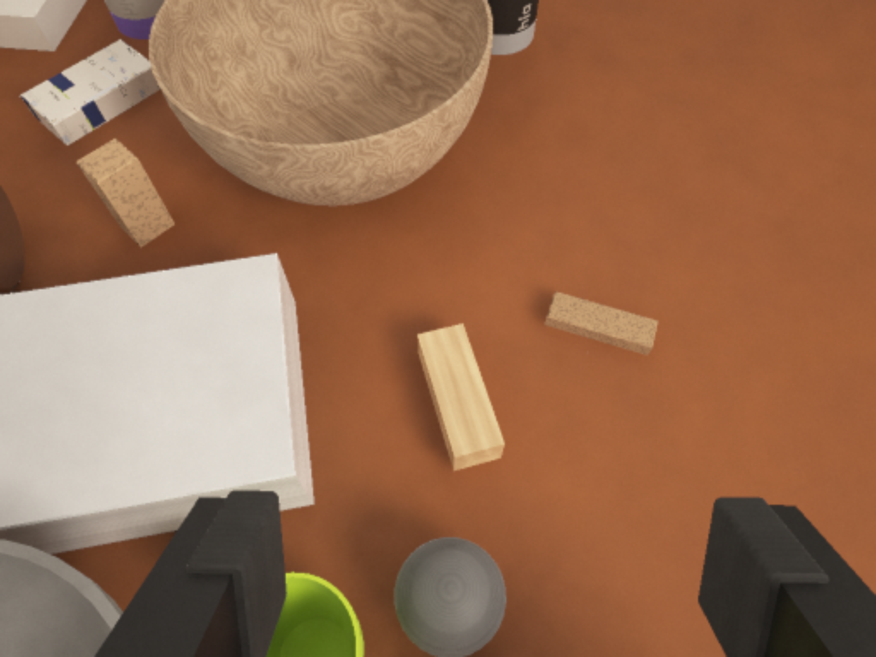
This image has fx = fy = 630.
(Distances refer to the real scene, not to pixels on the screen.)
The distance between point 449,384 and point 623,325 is 10 centimeters.
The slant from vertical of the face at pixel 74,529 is 0 deg.
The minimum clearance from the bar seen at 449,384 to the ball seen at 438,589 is 3 centimeters.
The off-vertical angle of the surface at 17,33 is 0 deg.
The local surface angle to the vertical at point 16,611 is 33 deg.
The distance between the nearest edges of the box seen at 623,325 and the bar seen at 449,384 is 4 centimeters.
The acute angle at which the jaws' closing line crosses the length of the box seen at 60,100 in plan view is 49 deg.
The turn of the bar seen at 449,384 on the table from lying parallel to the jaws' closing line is 73 deg.
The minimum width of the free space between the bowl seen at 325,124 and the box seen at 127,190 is 3 centimeters.
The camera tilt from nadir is 30 deg.
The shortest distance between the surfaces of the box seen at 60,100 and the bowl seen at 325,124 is 7 centimeters.
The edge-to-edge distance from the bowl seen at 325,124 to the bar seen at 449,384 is 7 centimeters.
